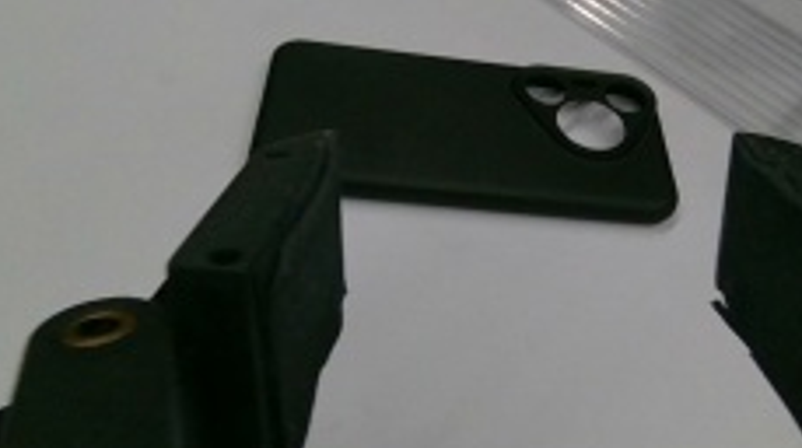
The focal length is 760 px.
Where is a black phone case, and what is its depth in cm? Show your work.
Location: (443, 124)
Endpoints: (260, 110), (667, 154)
Apparent span = sqrt((667 - 260)**2 + (154 - 110)**2) = 409 px
True span ~ 16.2 cm
Distance = focal length * true span / apparent span = 760 * 16.2 / 409 = 30.1 cm
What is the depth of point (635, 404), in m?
0.25
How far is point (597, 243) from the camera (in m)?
0.29
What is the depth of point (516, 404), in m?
0.24
